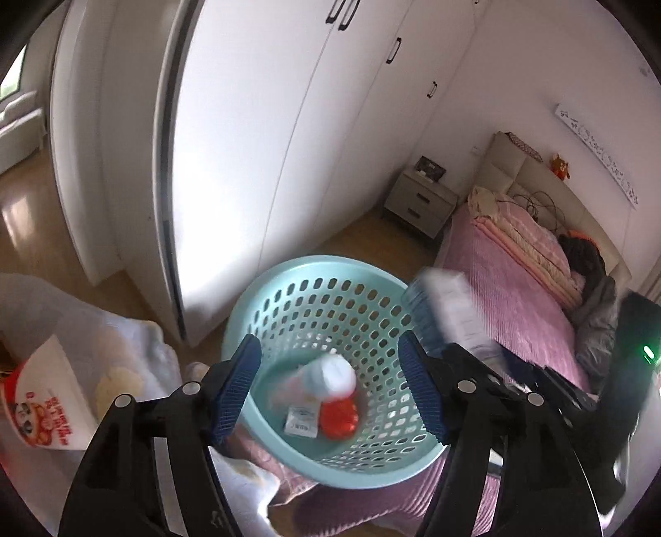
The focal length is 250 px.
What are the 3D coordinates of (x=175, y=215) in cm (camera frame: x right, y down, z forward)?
(-28.8, -10.9, 40.2)

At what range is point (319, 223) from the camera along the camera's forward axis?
3.920 feet

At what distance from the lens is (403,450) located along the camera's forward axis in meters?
0.20

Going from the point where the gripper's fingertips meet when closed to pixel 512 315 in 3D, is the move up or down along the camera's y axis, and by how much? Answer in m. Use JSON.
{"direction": "down", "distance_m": 0.118}

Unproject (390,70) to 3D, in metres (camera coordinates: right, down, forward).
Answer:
(0.228, -0.769, 0.709)

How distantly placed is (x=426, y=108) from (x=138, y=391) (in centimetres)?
193.3

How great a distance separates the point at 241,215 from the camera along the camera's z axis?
0.61 meters

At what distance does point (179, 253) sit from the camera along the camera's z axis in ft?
1.55

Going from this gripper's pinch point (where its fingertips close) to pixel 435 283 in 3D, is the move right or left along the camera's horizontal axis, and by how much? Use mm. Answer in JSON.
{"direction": "right", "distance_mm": 72}

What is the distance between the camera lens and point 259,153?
0.52 metres

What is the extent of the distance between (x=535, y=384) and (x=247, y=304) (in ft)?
0.71

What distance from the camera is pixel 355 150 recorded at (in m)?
0.98

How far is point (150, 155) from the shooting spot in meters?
0.32

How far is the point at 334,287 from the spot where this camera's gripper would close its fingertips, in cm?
17.3

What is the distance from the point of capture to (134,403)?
2.33 inches

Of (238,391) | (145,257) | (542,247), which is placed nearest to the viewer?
(238,391)

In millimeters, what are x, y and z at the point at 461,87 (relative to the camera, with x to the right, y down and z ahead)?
(1011, -1437, 1365)

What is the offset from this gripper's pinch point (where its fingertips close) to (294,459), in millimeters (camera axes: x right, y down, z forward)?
(-23, 90, 5)

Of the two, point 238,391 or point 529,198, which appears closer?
point 238,391

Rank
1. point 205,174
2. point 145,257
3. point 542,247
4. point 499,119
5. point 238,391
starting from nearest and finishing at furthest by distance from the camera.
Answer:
point 238,391, point 205,174, point 145,257, point 542,247, point 499,119

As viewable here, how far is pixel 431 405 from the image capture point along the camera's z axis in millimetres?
73

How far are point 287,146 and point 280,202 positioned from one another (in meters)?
0.20

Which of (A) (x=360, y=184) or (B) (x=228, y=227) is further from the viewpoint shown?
(A) (x=360, y=184)

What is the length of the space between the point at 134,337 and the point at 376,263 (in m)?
1.44

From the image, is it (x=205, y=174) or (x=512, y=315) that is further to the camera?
(x=512, y=315)

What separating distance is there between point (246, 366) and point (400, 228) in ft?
6.50

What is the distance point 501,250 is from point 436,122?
3.951 feet
